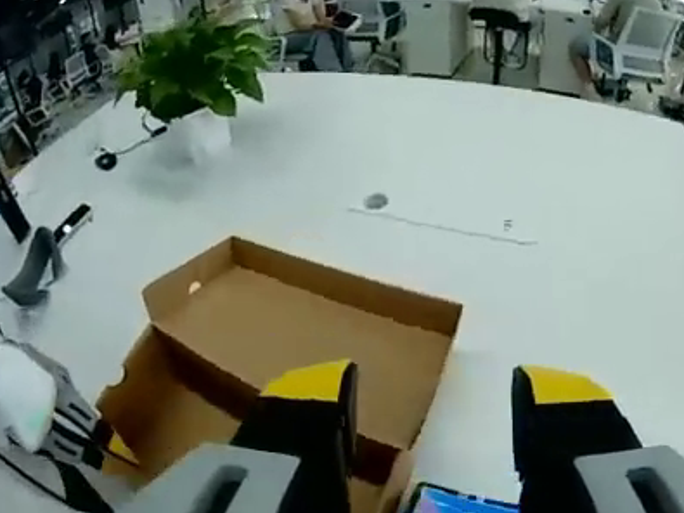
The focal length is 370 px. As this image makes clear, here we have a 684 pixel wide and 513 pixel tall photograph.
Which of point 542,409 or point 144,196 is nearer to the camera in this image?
point 542,409

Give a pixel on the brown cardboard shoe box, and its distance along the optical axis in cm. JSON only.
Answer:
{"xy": [305, 333], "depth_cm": 37.1}

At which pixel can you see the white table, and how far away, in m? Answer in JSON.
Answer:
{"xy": [586, 215], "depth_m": 0.487}

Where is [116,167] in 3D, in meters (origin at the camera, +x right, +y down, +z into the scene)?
(-0.649, -0.215, 0.866)

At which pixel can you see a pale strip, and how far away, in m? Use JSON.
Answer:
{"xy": [445, 224], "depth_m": 0.527}

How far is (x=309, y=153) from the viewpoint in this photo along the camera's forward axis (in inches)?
28.93

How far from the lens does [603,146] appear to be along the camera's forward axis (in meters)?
0.611

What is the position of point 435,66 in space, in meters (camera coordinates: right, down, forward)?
(0.774, -1.657, 2.807)

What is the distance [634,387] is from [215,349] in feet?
1.468

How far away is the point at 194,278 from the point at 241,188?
0.312 metres

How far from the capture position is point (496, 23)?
1.987 metres

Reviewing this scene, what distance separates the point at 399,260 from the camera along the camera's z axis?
1.626 ft

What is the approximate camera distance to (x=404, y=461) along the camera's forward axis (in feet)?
0.818

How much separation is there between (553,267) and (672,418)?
10.49 inches

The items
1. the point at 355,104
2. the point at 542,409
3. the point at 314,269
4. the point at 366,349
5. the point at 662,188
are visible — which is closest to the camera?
the point at 542,409

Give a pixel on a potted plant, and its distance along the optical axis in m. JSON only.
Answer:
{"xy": [194, 63], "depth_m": 0.609}

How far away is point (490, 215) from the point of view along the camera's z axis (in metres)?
0.525

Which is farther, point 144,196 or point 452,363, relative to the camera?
point 144,196

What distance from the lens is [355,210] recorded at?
582mm

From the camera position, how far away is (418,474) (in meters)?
0.303

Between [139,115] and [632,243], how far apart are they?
1.497m
